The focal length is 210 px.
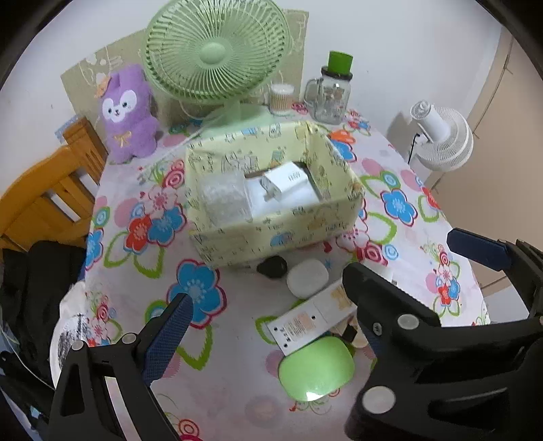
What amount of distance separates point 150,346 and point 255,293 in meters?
0.201

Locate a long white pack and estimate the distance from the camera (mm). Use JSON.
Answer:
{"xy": [312, 319], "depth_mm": 223}

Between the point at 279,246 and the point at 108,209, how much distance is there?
34.6 cm

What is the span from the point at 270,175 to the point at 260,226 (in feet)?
0.436

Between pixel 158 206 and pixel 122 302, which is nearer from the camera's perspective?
pixel 122 302

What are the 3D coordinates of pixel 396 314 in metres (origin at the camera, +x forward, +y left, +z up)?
(0.061, -0.044, -0.028)

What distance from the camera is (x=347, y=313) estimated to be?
0.220 meters

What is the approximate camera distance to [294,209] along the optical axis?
20.1 centimetres

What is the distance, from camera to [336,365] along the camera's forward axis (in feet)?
0.694

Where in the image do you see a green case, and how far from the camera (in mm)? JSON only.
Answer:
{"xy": [317, 371], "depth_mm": 208}

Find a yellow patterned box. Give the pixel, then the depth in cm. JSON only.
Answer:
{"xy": [271, 237], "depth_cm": 22.9}

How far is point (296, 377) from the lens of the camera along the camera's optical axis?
204 millimetres

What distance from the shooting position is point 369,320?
2.58 inches

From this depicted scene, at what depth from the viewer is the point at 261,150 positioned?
295 millimetres

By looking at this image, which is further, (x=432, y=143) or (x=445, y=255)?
(x=432, y=143)

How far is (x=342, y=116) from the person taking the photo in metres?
0.421

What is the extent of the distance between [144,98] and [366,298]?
19.24 inches

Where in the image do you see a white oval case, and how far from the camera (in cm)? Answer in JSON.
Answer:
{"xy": [307, 277], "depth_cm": 25.5}

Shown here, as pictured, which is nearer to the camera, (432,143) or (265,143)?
(265,143)

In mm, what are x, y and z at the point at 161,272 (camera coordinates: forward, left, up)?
(267, 163, -52)

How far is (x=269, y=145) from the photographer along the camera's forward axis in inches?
11.50

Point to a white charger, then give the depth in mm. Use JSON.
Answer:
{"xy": [288, 179], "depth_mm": 305}
